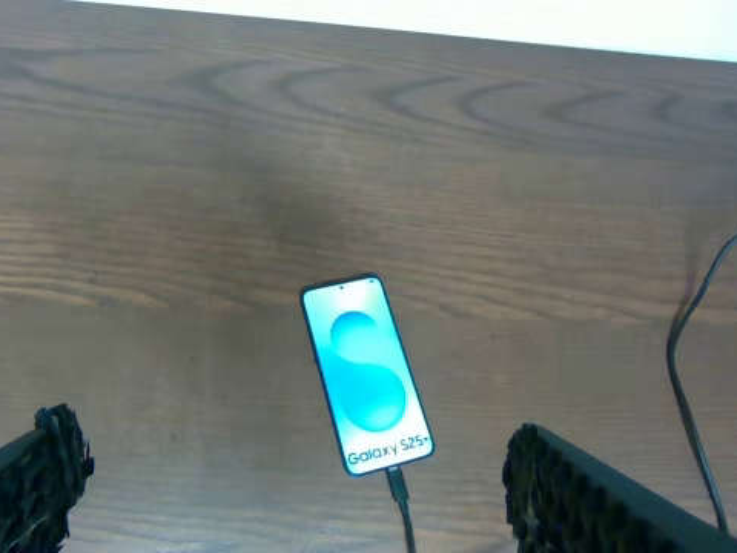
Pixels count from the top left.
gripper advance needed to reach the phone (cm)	28
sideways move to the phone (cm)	6 right
